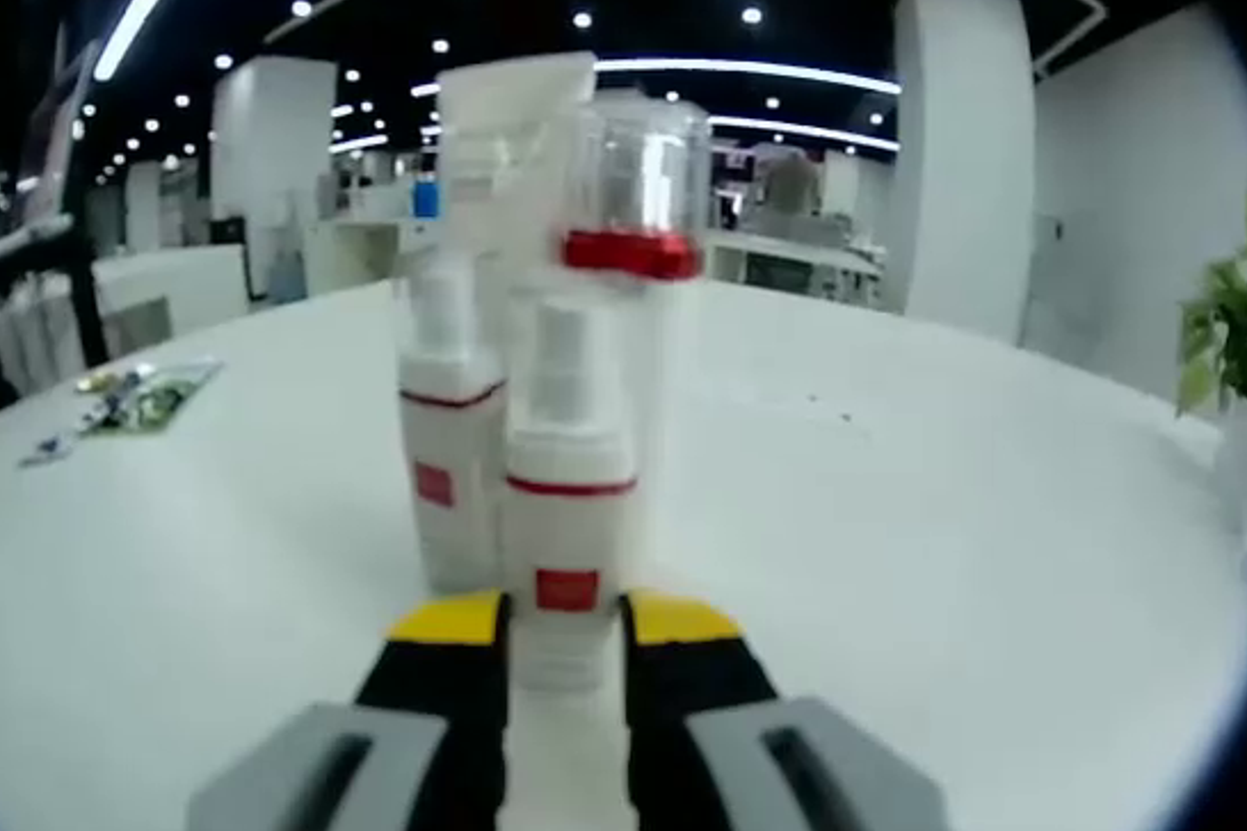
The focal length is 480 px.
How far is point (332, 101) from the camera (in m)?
3.92
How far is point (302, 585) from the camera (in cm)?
15.6
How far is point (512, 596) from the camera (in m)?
0.11
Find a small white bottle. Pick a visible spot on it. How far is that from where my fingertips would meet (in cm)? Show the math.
Where the fingertips would meet: at (604, 577), depth ≈ 12.8 cm
Small white bottle: at (567, 455), depth ≈ 9.8 cm
Ahead = object depth − fingertip depth = 9.8 − 12.8 = -3.0 cm
Right of the fingertips ≈ -1.1 cm
Down from the fingertips ≈ -4.0 cm
Distance = √(ahead² + right² + down²) = √((-3.0)² + (-1.1)² + (-4.0)²) = 5.1 cm
